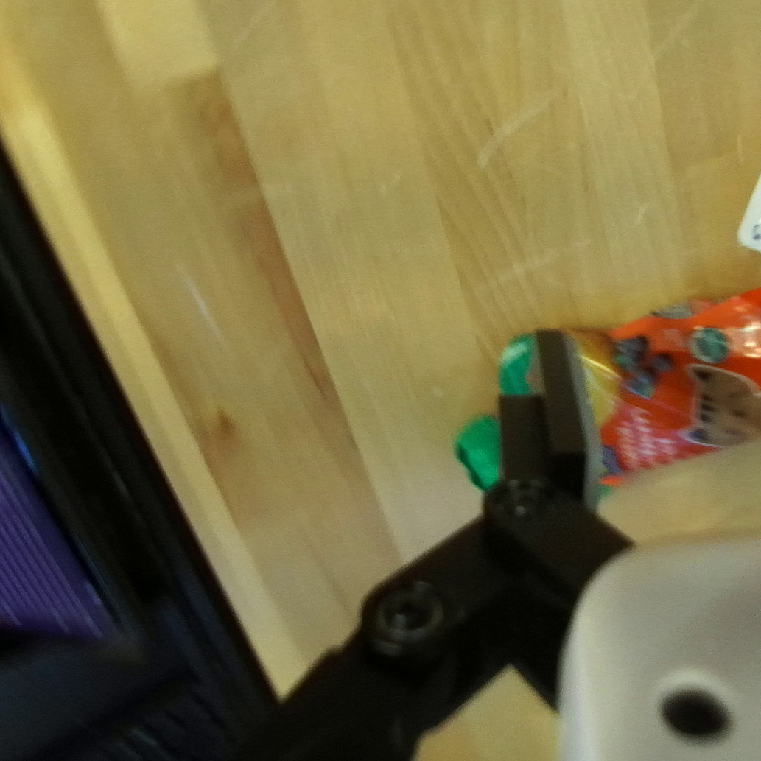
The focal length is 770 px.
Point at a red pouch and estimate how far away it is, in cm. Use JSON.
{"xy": [737, 367], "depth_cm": 27.3}
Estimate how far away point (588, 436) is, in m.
0.132
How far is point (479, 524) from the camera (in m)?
0.118
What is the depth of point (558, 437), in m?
0.127
